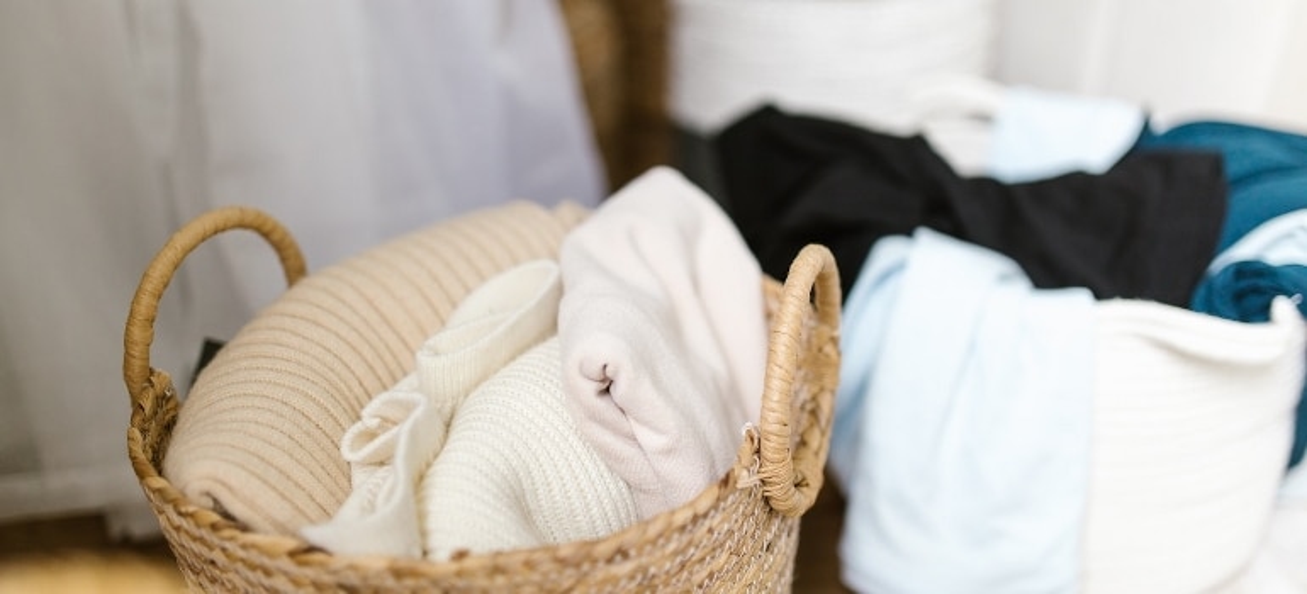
the white fabric bundle at column 661, row 338 measured width: 0.117 metres
the basket handle at column 778, row 384 distance from viewpoint: 0.834 metres
the folded clothing at column 333, row 365 or the navy blue folded garment at column 1015, row 219 in front: the folded clothing
